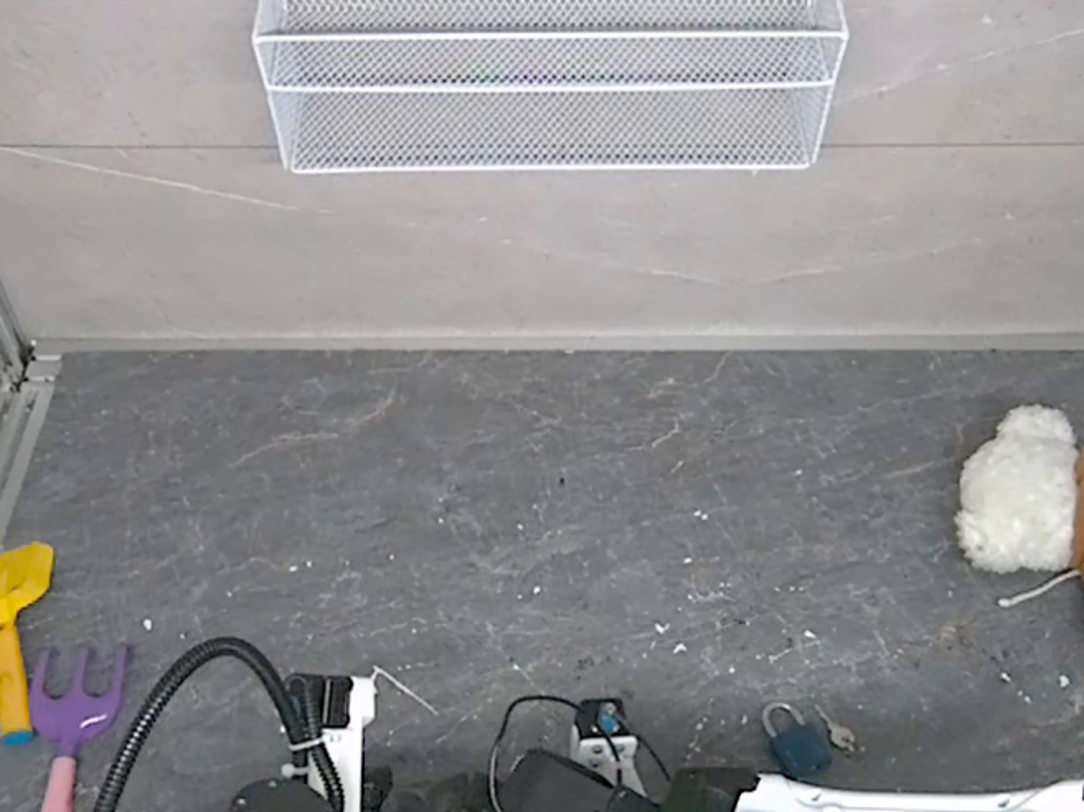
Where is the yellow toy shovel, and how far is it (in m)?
(15, 580), 1.033 m
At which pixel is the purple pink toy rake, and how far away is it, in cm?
(84, 713), 95.7 cm
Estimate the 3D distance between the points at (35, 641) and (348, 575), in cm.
26.6
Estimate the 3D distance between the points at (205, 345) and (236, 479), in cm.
19.2
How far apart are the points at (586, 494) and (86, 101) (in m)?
0.564
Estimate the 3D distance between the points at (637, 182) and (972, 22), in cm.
31.2
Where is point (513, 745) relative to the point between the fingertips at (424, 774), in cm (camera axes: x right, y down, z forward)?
5.8, 1.5, 14.4
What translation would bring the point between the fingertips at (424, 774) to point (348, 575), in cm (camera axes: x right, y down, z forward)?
-8.8, -11.0, 24.5
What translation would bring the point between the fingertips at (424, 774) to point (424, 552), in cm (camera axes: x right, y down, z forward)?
-2.3, -12.9, 26.2
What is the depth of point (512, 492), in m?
1.116
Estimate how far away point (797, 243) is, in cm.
117.6
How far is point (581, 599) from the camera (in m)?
1.043
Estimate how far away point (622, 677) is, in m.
0.993
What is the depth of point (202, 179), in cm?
111.0
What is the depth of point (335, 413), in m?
1.182
